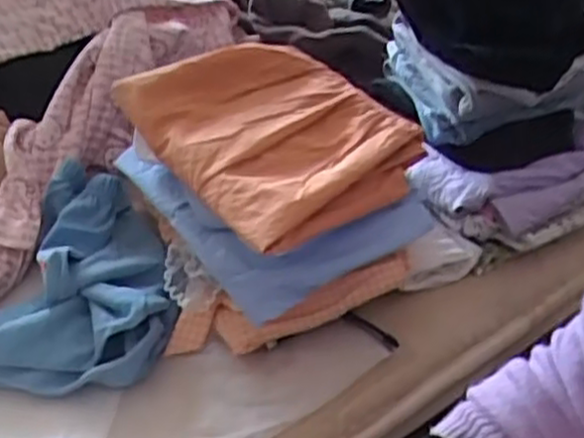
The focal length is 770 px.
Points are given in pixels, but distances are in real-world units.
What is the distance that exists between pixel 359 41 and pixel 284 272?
16.69 inches

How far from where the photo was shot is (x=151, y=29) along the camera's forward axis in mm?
896

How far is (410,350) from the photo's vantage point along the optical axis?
71.6 centimetres

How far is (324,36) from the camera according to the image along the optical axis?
3.113 ft

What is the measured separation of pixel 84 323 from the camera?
72.5cm

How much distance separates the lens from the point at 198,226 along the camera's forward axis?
2.330 ft

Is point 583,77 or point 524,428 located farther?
point 583,77

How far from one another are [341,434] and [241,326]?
0.448ft

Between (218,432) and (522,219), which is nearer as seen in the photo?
(218,432)

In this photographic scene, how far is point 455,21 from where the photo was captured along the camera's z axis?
0.751 meters

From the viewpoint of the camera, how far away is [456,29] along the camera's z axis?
75.3 centimetres

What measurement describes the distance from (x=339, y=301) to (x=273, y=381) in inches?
3.75

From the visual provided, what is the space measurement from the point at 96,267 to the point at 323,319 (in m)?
0.231

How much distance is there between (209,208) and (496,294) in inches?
12.18

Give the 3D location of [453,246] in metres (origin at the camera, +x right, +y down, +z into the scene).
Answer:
(0.161, 0.027, 0.776)

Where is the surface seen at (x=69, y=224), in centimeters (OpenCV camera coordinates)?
(-22.9, 0.6, 78.7)

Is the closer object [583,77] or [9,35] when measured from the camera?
[583,77]

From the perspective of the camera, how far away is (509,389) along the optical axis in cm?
45.3

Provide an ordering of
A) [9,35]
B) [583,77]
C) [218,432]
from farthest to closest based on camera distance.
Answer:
[9,35] → [583,77] → [218,432]

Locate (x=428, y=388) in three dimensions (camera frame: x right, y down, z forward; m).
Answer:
(0.126, 0.157, 0.718)

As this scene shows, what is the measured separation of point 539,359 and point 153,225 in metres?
0.516

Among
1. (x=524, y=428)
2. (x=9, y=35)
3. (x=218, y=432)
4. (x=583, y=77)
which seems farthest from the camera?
(x=9, y=35)

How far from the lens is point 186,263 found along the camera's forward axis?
30.02 inches
